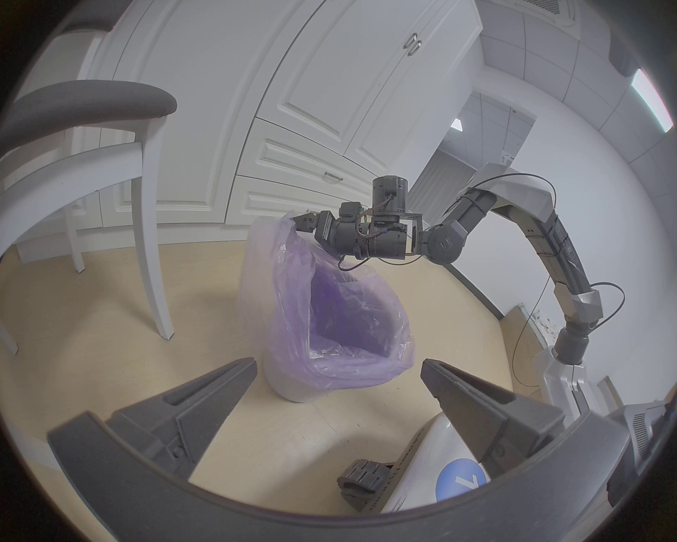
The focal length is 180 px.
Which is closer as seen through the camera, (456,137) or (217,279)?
(217,279)

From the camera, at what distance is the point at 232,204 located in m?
0.54

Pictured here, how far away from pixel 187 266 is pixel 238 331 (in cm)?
27.6

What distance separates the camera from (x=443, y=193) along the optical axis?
5.14 meters

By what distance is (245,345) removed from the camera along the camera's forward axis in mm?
396

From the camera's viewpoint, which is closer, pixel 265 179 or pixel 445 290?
pixel 265 179

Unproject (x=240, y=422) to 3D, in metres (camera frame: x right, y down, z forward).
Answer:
(-0.187, 0.292, 0.262)

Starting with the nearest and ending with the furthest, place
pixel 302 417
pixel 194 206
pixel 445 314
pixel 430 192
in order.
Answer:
pixel 302 417, pixel 194 206, pixel 445 314, pixel 430 192

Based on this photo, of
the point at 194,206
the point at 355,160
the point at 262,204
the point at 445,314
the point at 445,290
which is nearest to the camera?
the point at 194,206

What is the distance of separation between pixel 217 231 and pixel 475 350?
4.957ft

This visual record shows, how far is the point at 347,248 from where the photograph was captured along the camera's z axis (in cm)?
29.8

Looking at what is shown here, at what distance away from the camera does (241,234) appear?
66.6 centimetres

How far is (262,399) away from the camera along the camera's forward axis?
319mm

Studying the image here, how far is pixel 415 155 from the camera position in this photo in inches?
74.12

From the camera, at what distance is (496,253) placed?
5.693ft

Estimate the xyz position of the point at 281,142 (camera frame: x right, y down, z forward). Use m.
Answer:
(-0.178, -0.410, 0.493)

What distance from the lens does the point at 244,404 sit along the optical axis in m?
0.29

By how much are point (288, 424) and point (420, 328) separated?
73.1cm

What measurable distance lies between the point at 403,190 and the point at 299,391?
1.297ft

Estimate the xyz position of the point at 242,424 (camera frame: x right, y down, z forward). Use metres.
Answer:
(-0.183, 0.294, 0.261)

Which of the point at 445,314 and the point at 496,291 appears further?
the point at 496,291

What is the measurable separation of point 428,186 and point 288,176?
619.6 cm

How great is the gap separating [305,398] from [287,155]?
0.69 meters
